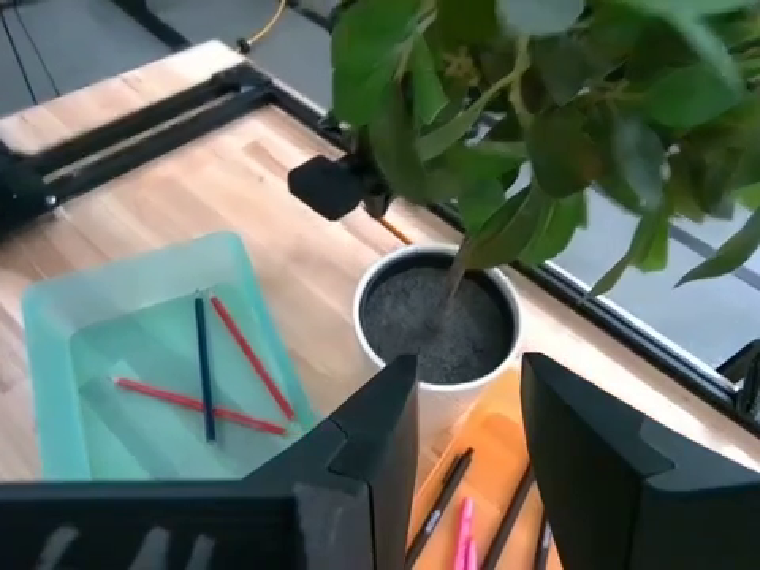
[request] How far should I advance the hand so its fingertips are level with the dark stick at column 206, row 372? [cm] Just the number.
[reply] 33
[request] Do we move right or left to line up with the dark stick at column 206, row 372?
[reply] left
